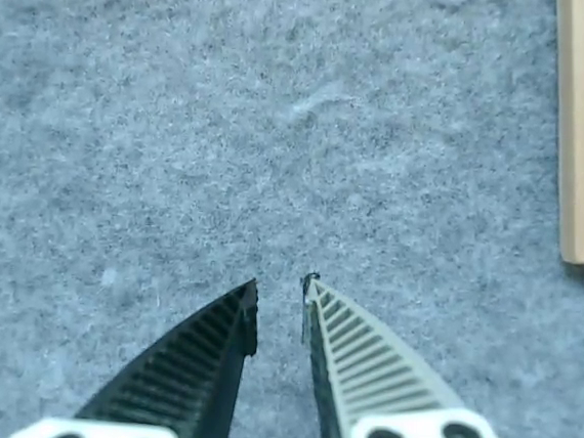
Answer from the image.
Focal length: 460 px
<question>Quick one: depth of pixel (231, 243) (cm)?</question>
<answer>Approximately 15.0 cm</answer>
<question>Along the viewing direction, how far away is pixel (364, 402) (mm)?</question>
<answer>Approximately 84 mm</answer>
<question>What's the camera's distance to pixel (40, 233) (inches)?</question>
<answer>Approximately 6.1 in</answer>
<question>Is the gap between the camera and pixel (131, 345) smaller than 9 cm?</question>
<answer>Nope</answer>
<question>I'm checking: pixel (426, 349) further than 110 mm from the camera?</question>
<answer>Yep</answer>
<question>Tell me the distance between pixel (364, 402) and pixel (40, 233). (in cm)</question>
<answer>Approximately 12.5 cm</answer>
